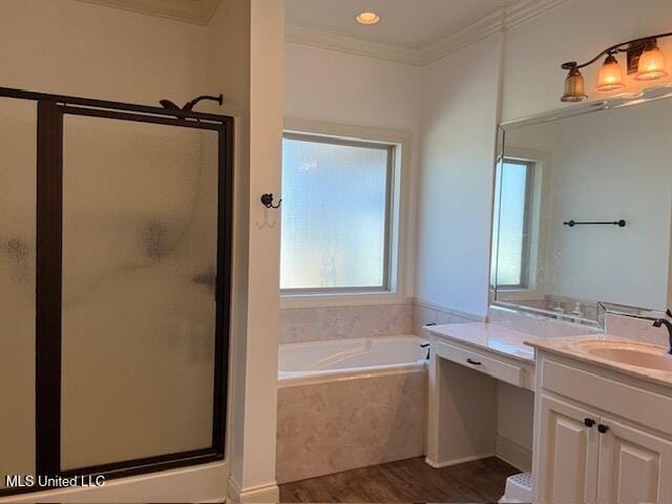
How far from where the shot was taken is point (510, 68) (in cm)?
320

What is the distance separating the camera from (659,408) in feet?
5.78

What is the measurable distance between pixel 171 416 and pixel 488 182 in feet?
7.61

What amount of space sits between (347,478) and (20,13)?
3.10 metres

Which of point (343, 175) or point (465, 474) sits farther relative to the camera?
point (343, 175)

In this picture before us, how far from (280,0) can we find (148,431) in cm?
211

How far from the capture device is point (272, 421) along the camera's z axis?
249 cm

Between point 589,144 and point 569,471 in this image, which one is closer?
point 569,471

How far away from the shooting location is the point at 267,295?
8.00 feet

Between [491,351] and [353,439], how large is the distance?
93 centimetres

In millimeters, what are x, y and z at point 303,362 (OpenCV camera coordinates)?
(-220, 761, 3564)

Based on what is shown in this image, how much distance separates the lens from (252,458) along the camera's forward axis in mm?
2443

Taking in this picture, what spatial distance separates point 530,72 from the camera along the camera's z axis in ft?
10.1

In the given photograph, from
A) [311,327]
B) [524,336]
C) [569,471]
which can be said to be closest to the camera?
[569,471]

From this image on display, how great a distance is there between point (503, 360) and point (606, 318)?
545mm

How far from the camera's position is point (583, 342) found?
229 centimetres

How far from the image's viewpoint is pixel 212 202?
99.5 inches

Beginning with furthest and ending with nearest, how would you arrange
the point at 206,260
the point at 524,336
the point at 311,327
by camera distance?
1. the point at 311,327
2. the point at 524,336
3. the point at 206,260

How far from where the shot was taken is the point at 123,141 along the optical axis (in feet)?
7.66

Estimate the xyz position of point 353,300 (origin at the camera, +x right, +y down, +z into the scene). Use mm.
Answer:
(127, 358, 3809)

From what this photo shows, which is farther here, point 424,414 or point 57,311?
point 424,414

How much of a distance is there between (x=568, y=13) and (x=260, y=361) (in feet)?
8.08

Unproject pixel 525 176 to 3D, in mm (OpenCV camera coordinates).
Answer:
(1139, -451, 3121)
